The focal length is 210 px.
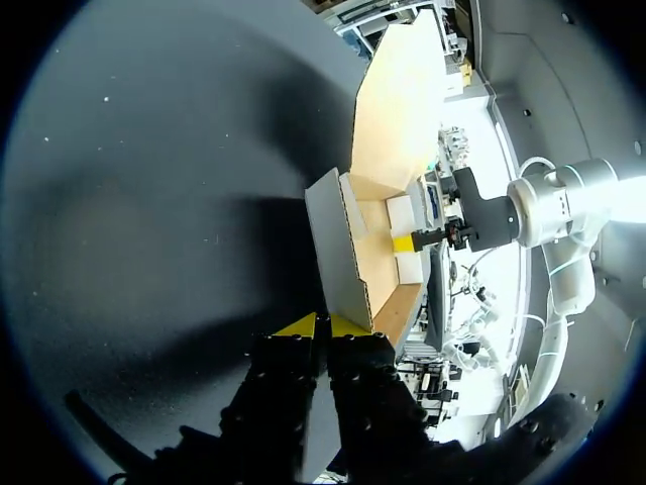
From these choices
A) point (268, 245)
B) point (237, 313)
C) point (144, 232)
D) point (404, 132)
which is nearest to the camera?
point (144, 232)

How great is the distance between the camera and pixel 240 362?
91 millimetres

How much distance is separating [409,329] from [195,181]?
40.6 centimetres

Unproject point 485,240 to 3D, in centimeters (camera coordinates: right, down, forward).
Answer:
(20.2, 0.5, 21.4)

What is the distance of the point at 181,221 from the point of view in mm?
80

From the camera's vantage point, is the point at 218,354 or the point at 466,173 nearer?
the point at 218,354

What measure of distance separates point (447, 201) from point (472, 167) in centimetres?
111.1

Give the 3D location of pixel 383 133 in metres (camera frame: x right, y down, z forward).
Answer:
(0.041, -0.073, 0.134)

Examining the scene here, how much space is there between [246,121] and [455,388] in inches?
249.49

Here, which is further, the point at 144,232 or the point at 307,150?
the point at 307,150

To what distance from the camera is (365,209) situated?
9.62 inches

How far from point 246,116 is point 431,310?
4.614ft

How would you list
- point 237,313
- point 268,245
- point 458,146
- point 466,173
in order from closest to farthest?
point 237,313 < point 268,245 < point 466,173 < point 458,146

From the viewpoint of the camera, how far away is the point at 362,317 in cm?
10.2

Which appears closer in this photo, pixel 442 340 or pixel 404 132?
pixel 404 132

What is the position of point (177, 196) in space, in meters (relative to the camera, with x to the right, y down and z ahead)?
(-0.067, -0.018, 0.078)

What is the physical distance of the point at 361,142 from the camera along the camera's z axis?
124 millimetres

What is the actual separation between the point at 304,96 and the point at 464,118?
5450mm

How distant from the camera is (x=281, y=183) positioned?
0.137m

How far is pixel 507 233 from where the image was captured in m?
0.197

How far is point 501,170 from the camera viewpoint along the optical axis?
132.48 inches

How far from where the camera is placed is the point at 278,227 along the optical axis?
13.0 centimetres

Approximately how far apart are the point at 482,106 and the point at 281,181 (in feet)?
18.539
